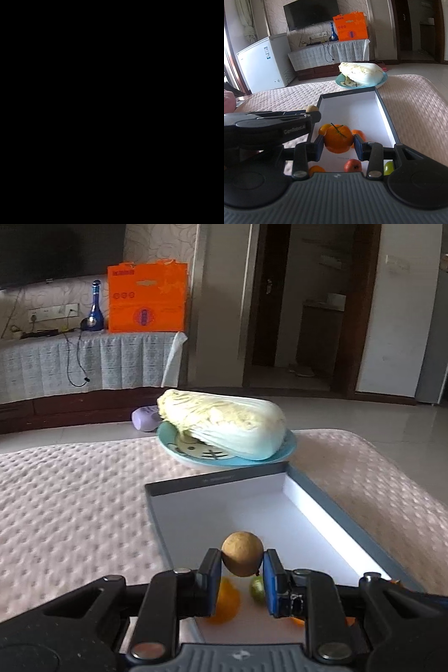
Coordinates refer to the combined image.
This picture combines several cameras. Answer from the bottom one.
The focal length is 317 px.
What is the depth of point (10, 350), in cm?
123.0
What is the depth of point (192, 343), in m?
1.909
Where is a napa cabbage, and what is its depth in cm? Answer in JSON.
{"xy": [222, 423], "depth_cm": 42.3}
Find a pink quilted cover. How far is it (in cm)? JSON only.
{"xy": [31, 514], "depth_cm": 31.1}
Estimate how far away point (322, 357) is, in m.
2.982
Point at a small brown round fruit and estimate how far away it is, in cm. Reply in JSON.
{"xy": [241, 560], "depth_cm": 14.9}
